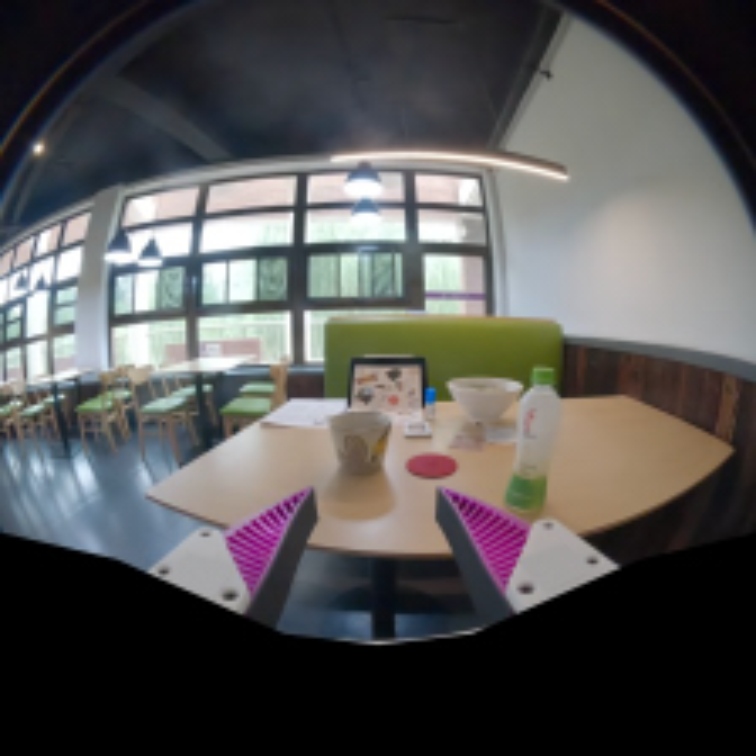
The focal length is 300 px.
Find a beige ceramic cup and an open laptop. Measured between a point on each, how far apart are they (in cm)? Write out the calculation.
Beige ceramic cup: at (362, 437), depth ≈ 44.9 cm
Open laptop: at (389, 386), depth ≈ 91.4 cm
Difference in the image plane ≈ 8.7 cm
Depth difference = 91.4 - 44.9 = 46.5 cm
Total distance = √(difference in the image plane² + depth difference²) = √(8.7² + 46.5²) = 47.3 cm
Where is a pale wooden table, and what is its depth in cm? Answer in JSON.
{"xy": [609, 457], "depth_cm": 42.7}
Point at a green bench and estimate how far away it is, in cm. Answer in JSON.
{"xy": [457, 342], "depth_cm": 145.9}
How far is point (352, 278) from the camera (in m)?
3.208
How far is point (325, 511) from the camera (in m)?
0.360
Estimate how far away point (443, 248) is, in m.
3.195
